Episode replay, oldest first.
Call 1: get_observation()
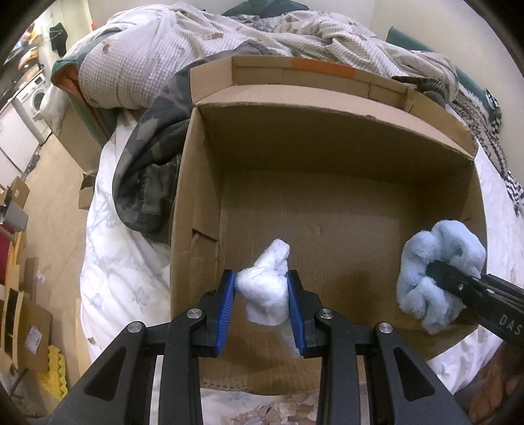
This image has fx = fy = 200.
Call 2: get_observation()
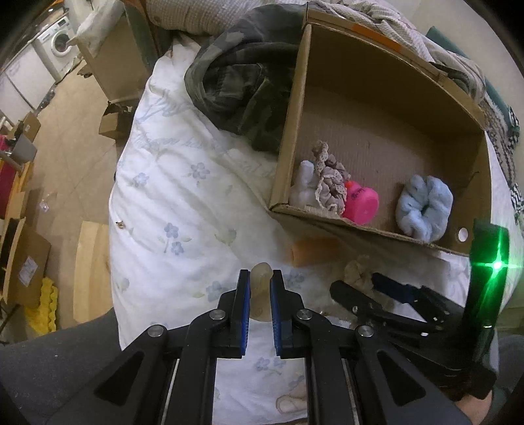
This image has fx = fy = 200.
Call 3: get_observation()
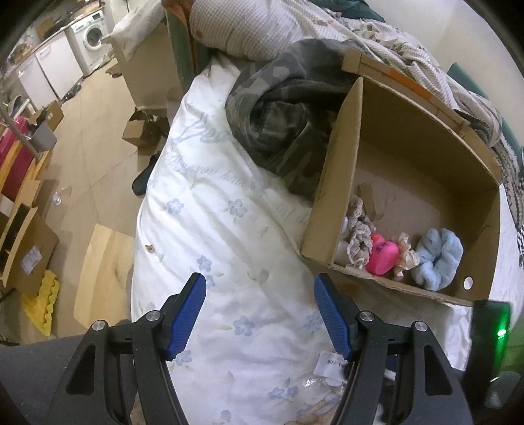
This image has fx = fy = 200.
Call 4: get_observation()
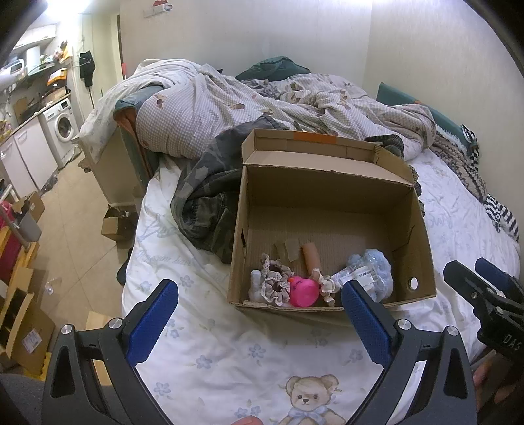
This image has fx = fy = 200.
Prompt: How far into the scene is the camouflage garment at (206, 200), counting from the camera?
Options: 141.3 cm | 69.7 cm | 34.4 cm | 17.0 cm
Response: 34.4 cm

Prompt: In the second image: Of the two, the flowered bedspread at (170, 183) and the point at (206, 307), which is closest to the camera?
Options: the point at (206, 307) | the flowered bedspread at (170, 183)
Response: the point at (206, 307)

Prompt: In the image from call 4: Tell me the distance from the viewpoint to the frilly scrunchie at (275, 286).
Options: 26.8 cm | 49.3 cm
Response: 26.8 cm

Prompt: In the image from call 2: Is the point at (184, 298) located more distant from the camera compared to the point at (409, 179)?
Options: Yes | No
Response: No

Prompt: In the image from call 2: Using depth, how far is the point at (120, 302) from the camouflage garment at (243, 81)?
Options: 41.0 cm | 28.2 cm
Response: 28.2 cm

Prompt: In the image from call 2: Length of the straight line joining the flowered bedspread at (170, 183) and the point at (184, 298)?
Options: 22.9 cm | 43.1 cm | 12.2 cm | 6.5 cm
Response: 12.2 cm

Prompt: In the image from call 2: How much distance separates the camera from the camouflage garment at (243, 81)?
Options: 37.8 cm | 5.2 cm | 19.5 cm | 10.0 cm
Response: 19.5 cm

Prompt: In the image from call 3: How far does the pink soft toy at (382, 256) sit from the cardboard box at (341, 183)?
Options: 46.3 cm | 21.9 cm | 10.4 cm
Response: 10.4 cm

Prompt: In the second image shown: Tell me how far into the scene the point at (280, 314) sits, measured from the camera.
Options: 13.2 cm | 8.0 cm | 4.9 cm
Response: 8.0 cm

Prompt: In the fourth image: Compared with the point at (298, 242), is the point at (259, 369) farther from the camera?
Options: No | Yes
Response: No

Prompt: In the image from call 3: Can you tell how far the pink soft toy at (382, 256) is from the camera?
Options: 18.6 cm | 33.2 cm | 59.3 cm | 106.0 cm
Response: 18.6 cm

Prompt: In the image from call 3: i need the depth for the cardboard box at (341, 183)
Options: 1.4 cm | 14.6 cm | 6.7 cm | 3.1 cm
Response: 14.6 cm

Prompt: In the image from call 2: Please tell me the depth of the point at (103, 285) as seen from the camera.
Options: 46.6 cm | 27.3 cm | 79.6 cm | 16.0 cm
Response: 46.6 cm

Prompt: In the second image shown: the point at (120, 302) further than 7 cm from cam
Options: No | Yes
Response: Yes

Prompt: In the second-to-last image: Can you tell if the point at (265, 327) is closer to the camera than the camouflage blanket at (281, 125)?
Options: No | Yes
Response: Yes

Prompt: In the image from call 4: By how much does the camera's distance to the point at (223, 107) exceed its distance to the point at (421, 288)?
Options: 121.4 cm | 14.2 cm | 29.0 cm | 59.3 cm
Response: 29.0 cm

